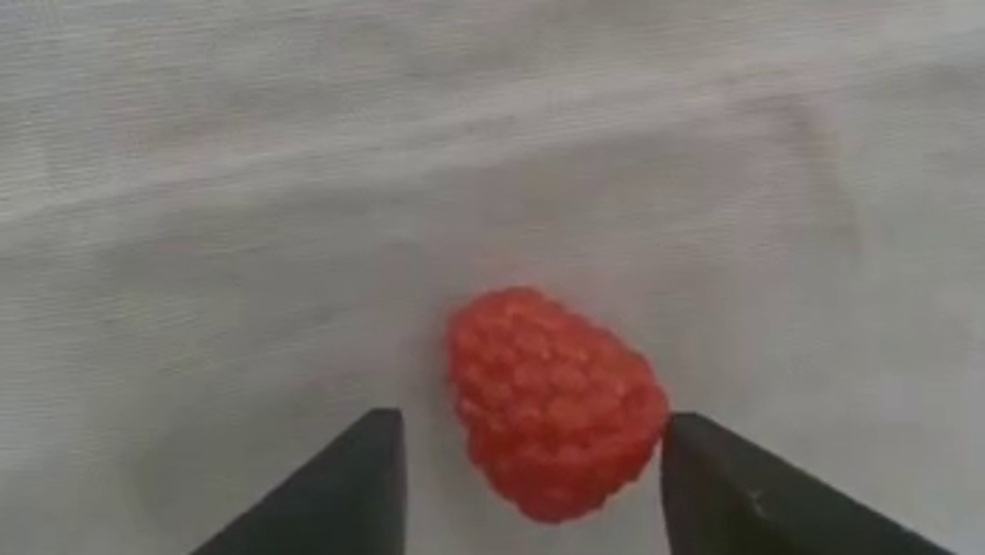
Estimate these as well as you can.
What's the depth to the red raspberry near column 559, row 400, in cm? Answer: ~9.0 centimeters.
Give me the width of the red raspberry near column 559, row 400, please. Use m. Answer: ~0.020 meters.
